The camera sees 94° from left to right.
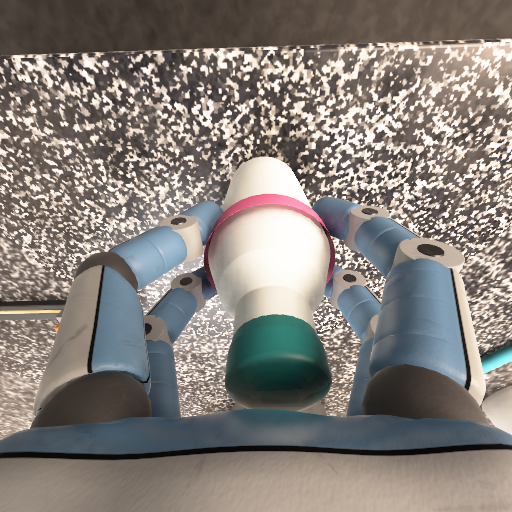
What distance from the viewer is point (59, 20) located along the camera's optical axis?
780mm

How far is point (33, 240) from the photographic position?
0.256 metres

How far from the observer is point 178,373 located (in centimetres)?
39.0

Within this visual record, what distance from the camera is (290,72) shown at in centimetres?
18.1

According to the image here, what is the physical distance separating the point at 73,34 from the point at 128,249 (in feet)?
3.852

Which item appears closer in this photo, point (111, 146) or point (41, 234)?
point (111, 146)

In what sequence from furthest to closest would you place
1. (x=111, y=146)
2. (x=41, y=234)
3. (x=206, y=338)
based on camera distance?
1. (x=206, y=338)
2. (x=41, y=234)
3. (x=111, y=146)

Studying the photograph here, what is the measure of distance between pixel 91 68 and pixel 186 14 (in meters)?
0.884

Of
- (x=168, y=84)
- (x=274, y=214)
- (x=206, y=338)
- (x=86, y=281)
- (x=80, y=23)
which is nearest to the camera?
(x=86, y=281)

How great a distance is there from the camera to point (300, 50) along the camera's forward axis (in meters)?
0.174

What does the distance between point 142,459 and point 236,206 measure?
0.090 m

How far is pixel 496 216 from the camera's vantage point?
24.5 centimetres

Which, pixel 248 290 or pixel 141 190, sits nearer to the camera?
pixel 248 290

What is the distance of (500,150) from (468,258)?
0.385 feet

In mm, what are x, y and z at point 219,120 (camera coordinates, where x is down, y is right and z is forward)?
(-112, -30, 197)

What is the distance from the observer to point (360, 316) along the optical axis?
0.105 metres

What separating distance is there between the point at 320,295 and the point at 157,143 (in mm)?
193

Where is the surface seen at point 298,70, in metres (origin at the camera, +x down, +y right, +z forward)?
(-0.140, 0.032, 0.180)

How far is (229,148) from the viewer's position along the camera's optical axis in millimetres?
209

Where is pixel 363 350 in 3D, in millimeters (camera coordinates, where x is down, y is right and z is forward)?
(37, 42, 93)

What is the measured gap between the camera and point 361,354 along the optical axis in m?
0.092

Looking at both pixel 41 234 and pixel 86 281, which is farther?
pixel 41 234

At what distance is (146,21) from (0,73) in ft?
2.919
